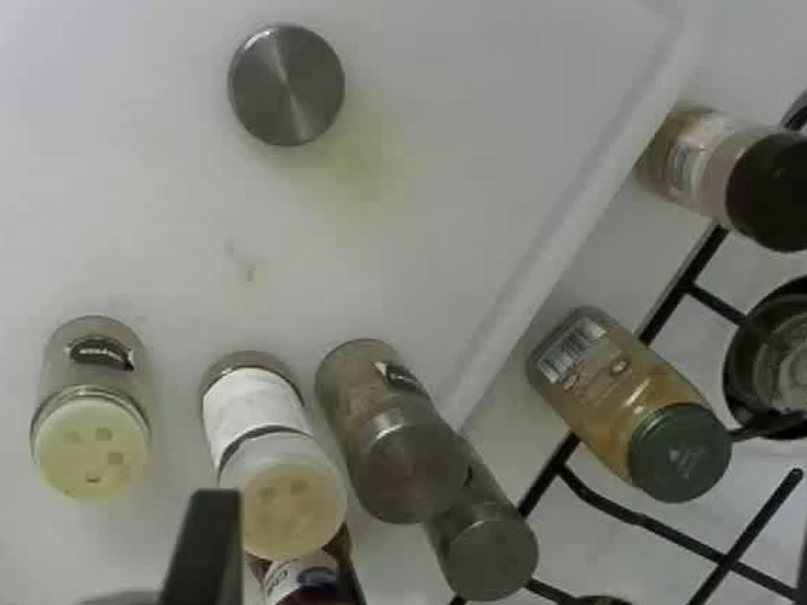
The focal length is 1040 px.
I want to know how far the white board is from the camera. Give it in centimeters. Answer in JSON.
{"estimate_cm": 41.1}
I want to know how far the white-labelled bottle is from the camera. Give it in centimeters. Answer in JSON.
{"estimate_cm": 38.5}
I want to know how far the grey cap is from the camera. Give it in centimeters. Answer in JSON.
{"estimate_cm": 40.0}
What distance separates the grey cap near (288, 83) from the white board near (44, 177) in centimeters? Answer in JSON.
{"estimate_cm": 10.2}
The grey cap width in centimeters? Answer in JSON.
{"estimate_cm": 4.5}
